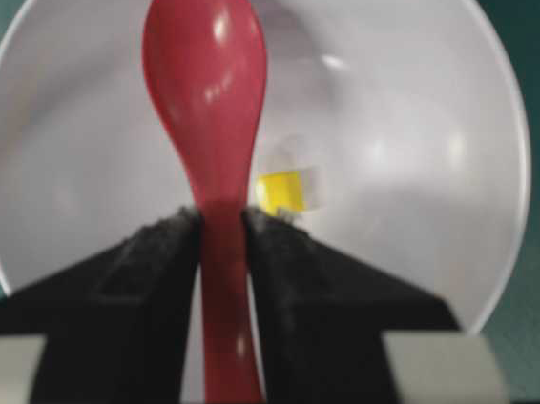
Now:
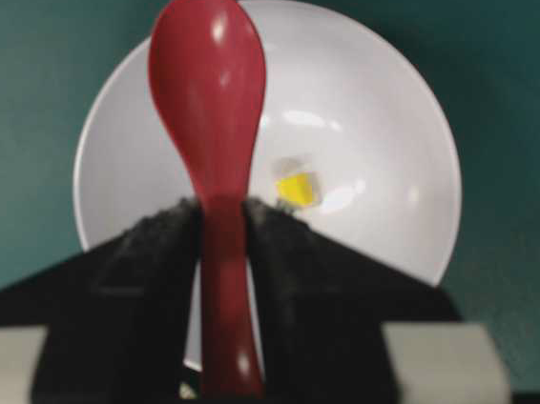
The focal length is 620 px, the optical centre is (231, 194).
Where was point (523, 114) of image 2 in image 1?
out of view
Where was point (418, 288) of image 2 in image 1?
on the gripper
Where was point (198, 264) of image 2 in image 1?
on the gripper
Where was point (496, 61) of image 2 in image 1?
out of view
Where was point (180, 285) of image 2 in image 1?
on the gripper
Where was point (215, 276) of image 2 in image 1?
moved
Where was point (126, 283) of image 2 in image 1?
on the gripper
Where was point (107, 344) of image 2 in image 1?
on the gripper
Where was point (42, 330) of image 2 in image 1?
on the gripper
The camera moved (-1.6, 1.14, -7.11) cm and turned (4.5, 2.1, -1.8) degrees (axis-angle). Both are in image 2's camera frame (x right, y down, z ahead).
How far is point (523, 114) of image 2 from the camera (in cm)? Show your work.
In image 1: out of view, so can't triangulate
Depth ≈ 30.1 cm
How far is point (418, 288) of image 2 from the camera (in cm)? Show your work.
In image 1: it moves with the camera, so can't triangulate
Depth ≈ 8.8 cm
